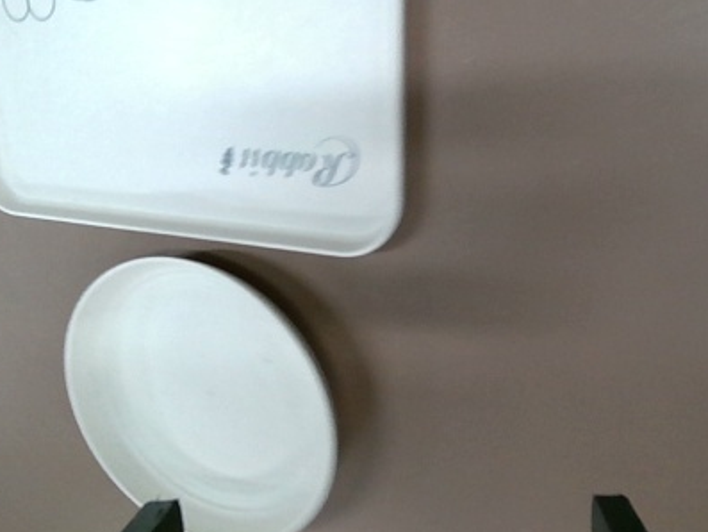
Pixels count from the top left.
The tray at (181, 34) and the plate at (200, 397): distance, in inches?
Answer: 9.0 inches
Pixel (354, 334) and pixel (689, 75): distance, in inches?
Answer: 8.9 inches
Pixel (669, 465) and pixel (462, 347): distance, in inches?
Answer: 4.9 inches
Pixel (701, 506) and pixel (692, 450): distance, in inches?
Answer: 1.3 inches
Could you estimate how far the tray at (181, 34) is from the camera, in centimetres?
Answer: 39.7 centimetres
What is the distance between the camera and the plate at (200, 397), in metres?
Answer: 0.473 metres
